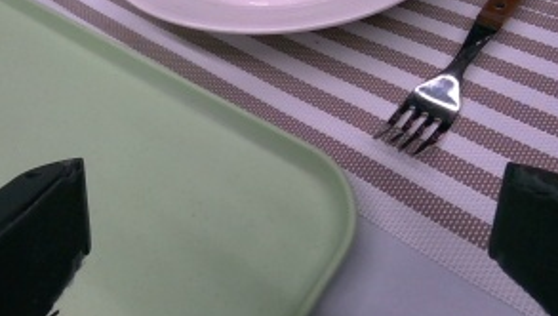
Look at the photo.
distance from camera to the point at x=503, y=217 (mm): 89
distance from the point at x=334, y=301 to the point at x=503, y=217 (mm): 82
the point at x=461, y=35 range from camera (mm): 228
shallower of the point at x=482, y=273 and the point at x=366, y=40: point at x=482, y=273
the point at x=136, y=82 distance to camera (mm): 215
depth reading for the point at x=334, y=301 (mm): 156
